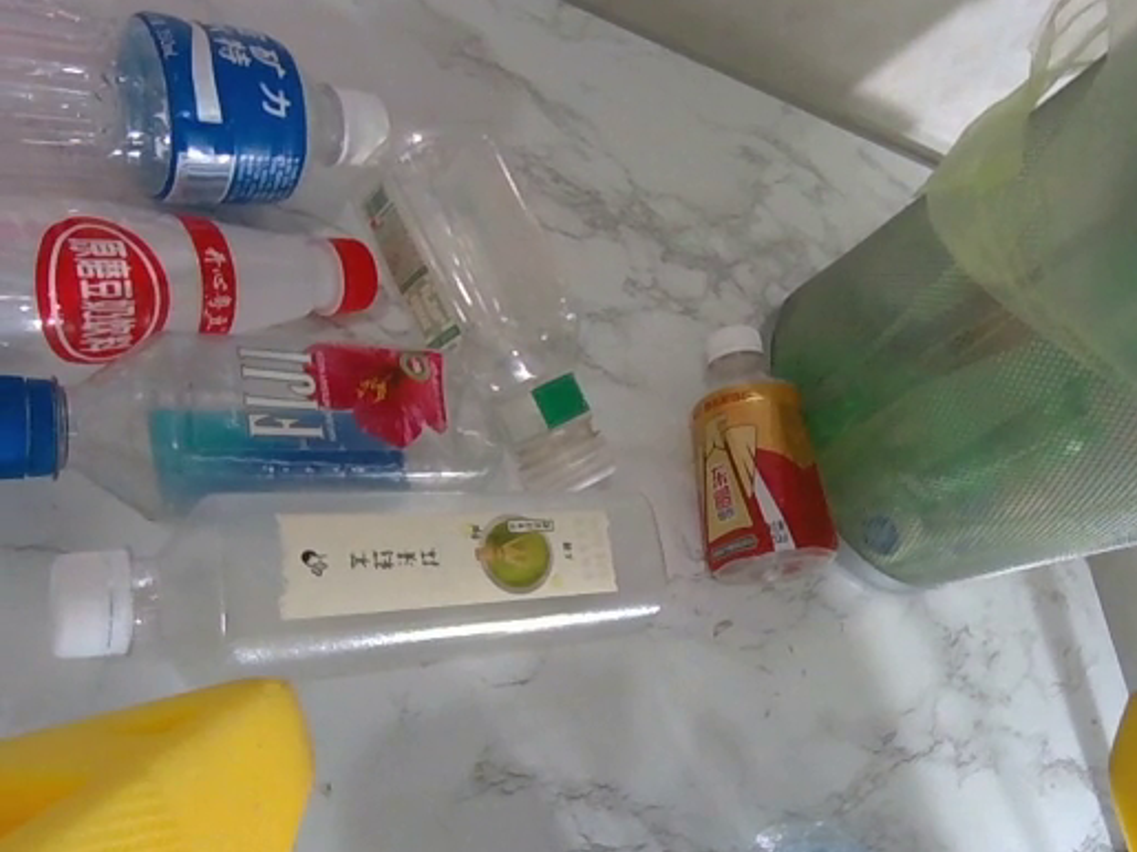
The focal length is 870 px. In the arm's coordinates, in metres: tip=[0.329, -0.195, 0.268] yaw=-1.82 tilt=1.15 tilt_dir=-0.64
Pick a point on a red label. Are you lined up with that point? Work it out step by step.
Red label: at (102, 288)
Going straight down, the gripper lands at: (193, 838)
Gap right in the picture ~ -0.076 m
Gap up in the picture ~ 0.148 m
Picture right, in the arm's axes = (cos(yaw), sin(yaw)) = (cos(-1.82), sin(-1.82)) = (-0.247, -0.969)
Picture up, in the arm's axes = (-sin(yaw), cos(yaw)) = (0.969, -0.247)
Move = gap right * picture right + gap up * picture up = -0.076 * (-0.247, -0.969) + 0.148 * (0.969, -0.247) = (0.162, 0.037) m
Goal = tip + move = (0.329, -0.195) + (0.162, 0.037) = (0.491, -0.158) m
Length of the move = sqrt(0.162**2 + 0.037**2) = 0.166 m
Lined up (within 0.02 m)? 0.166 >= 0.02, so no
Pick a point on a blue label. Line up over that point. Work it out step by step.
Blue label: at (230, 78)
Going straight down, the gripper lands at: (193, 838)
Gap right in the picture ~ -0.065 m, after correcting for the viewing angle (in raw pixels, the point is right of the landing spot)
Gap up in the picture ~ 0.238 m
Picture right, in the arm's axes = (cos(yaw), sin(yaw)) = (cos(-1.82), sin(-1.82)) = (-0.247, -0.969)
Picture up, in the arm's axes = (-sin(yaw), cos(yaw)) = (0.969, -0.247)
Move = gap right * picture right + gap up * picture up = -0.065 * (-0.247, -0.969) + 0.238 * (0.969, -0.247) = (0.247, 0.004) m
Goal = tip + move = (0.329, -0.195) + (0.247, 0.004) = (0.576, -0.191) m
Length of the move = sqrt(0.247**2 + 0.004**2) = 0.247 m
Already lined up (within 0.02 m)? 0.247 >= 0.02, so no
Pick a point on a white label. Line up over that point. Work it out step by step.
White label: at (347, 563)
Going straight down, the gripper lands at: (193, 838)
Gap right in the picture ~ 0.012 m
Gap up in the picture ~ 0.079 m
Picture right, in the arm's axes = (cos(yaw), sin(yaw)) = (cos(-1.82), sin(-1.82)) = (-0.247, -0.969)
Picture up, in the arm's axes = (-sin(yaw), cos(yaw)) = (0.969, -0.247)
Move = gap right * picture right + gap up * picture up = 0.012 * (-0.247, -0.969) + 0.079 * (0.969, -0.247) = (0.074, -0.031) m
Goal = tip + move = (0.329, -0.195) + (0.074, -0.031) = (0.403, -0.226) m
Length of the move = sqrt(0.074**2 + (-0.031)**2) = 0.080 m
Already lined up (within 0.02 m)? 0.080 >= 0.02, so no
